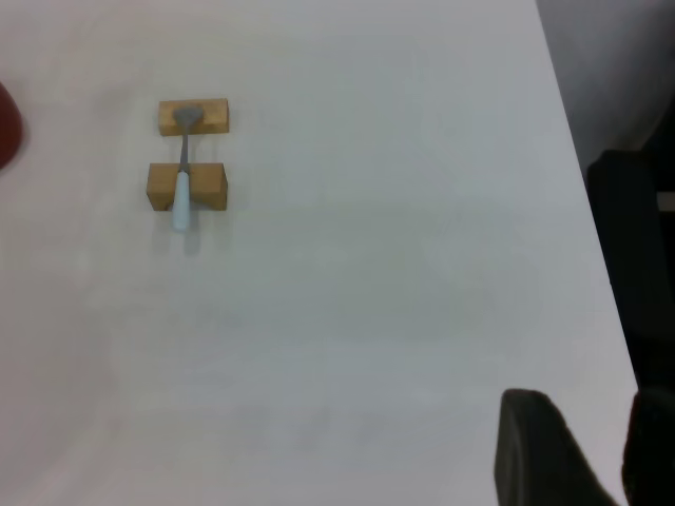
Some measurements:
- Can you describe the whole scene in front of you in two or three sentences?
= I'm looking at a mostly empty whitish tabletop, with two brown blocks and a grey-headed utensil with a light blue handle lying across them near the upper left. Part of a dark red, rounded object shows at the left edge. My black gripper fingers are at the lower right, and there are dark things beyond the table's right edge.
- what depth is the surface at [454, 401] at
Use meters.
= 0.465
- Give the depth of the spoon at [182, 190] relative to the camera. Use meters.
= 0.511
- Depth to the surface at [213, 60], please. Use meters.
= 0.626
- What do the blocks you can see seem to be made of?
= They seem to be made of wood.
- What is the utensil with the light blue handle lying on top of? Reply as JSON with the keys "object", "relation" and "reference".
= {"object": "utensil with light blue handle", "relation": "on", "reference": "two blocks"}
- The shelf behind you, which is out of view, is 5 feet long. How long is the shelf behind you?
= The shelf behind me is 5 feet long.
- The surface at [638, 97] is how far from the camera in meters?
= 0.971
